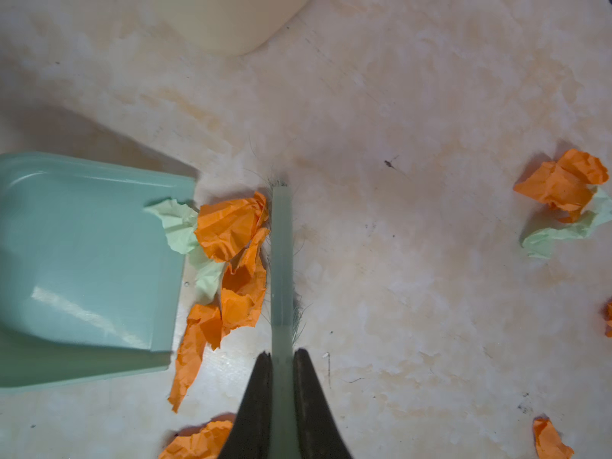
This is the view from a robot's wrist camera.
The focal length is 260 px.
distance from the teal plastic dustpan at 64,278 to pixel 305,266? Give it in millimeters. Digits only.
186
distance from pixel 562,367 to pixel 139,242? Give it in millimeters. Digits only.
491
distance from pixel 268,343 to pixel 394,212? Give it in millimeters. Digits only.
165
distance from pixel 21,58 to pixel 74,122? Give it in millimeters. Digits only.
49
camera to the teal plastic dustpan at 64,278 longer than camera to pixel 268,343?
no
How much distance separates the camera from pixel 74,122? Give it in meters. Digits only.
0.169
